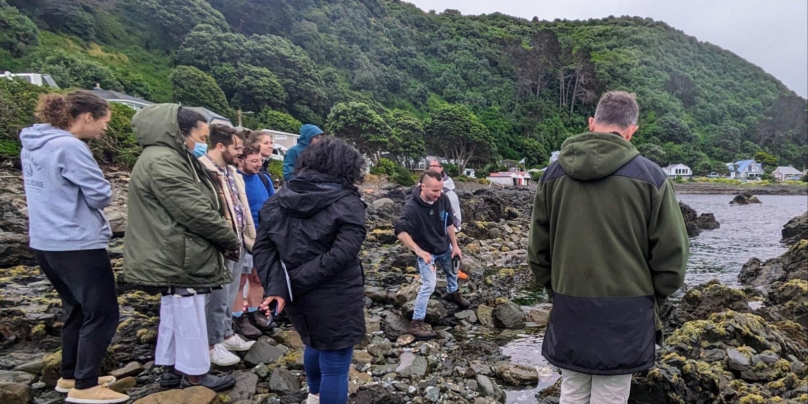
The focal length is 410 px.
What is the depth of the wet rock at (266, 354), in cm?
409.8
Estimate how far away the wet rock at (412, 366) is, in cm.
427.7
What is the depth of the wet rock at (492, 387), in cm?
389.6
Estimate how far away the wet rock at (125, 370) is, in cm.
363.5
